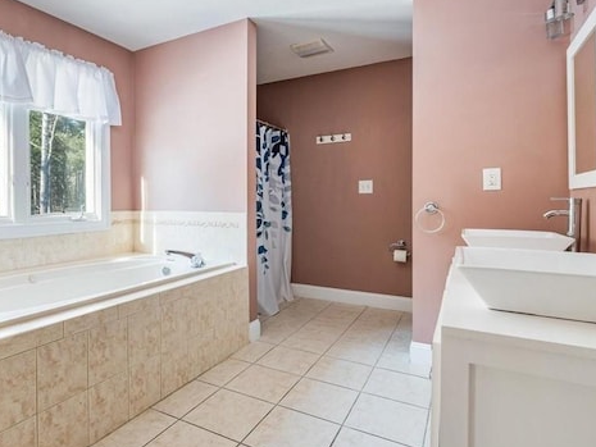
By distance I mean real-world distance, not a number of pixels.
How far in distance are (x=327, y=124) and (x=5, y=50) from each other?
2.62 m

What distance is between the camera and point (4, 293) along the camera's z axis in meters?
1.89

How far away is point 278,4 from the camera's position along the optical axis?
2303 millimetres

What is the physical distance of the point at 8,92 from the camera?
195cm

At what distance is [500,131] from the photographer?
213cm

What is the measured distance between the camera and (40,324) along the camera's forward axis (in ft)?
4.24

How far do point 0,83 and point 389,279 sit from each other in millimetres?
3288

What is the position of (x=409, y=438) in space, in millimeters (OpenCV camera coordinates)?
(466, 918, 1669)

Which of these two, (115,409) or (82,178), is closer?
(115,409)

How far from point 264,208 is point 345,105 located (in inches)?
50.5

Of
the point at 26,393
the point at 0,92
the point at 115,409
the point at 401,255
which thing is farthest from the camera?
the point at 401,255

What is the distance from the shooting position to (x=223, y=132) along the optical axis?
2.57m

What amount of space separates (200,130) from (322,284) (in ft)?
6.47

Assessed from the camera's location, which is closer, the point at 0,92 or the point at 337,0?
the point at 0,92

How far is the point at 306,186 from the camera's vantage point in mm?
3749

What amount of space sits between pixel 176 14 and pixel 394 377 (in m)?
2.71

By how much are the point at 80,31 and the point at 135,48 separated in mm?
458

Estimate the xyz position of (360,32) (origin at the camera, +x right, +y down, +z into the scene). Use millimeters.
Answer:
(468, -1463, 2755)

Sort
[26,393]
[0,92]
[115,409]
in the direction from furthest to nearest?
[0,92] > [115,409] > [26,393]

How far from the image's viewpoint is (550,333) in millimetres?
763

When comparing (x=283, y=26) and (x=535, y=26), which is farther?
(x=283, y=26)

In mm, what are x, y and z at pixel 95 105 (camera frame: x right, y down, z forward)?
(-1530, -890, 2532)

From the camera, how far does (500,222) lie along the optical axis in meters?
2.17
